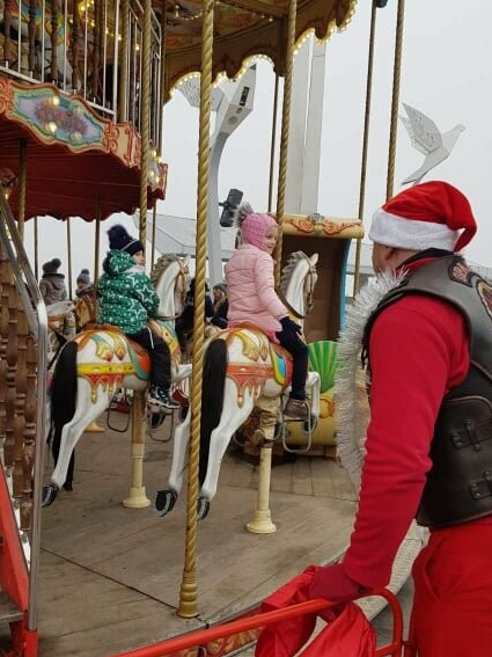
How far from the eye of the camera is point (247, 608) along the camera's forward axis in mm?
2877

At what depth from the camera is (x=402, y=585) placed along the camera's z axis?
3.98 m

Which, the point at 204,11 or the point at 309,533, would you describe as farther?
the point at 309,533

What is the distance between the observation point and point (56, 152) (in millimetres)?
5569

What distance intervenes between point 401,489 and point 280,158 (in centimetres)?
333

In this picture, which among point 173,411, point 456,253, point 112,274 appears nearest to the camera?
point 456,253

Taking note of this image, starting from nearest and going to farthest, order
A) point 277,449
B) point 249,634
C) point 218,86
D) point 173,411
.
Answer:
1. point 249,634
2. point 173,411
3. point 277,449
4. point 218,86

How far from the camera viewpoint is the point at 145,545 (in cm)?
370

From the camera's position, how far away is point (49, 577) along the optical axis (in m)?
3.13

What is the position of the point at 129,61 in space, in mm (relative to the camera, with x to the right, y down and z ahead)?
(-906, -2053, 5419)

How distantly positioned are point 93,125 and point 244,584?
10.2 feet

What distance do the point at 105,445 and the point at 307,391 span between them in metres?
2.57

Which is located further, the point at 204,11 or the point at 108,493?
the point at 108,493

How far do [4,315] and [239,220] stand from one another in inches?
95.9

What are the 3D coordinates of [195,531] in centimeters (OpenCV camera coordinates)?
(-21, 82, 277)

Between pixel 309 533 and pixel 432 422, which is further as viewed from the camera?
pixel 309 533

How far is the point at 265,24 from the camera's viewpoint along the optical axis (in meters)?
8.25

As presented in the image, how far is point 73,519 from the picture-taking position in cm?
417

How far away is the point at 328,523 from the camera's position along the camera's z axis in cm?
434

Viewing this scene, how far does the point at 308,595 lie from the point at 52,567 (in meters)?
2.12

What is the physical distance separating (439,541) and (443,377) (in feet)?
1.33

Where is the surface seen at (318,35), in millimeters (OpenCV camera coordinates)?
(780, -3148, 7658)

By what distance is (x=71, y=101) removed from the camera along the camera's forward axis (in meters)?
4.50
